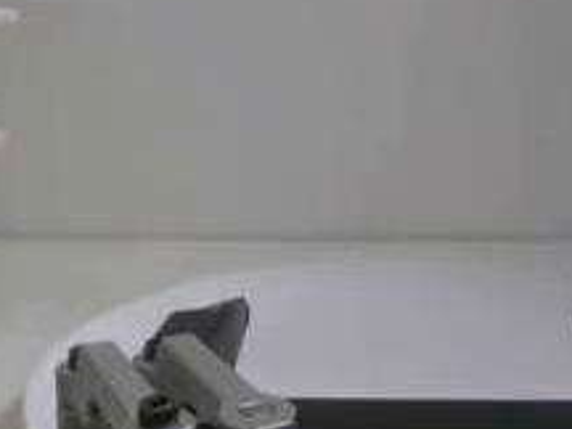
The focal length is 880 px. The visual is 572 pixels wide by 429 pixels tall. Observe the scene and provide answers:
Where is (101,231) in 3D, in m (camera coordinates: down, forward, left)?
(0.012, 0.752, 0.150)

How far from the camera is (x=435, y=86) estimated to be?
71.8 centimetres

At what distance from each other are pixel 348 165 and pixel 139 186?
174 mm

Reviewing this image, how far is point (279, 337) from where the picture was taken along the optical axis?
51.3 centimetres

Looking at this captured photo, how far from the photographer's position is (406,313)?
545 mm

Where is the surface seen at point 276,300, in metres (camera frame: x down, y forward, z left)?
(0.051, 0.543, 0.004)

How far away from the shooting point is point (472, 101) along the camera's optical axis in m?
0.720

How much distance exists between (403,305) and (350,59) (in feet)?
0.798

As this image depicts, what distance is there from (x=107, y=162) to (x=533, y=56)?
0.364 m

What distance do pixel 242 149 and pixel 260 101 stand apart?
1.68 inches

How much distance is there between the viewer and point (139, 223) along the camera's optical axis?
750 millimetres

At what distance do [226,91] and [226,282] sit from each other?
0.227 metres

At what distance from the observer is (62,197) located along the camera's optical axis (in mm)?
748

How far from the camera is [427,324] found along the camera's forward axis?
53.4 cm

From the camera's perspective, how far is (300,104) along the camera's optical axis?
0.724 meters

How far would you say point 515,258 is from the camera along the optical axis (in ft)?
2.267

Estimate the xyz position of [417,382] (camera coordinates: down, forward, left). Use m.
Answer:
(0.086, 0.464, -0.069)

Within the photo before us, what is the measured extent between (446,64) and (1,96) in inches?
14.28
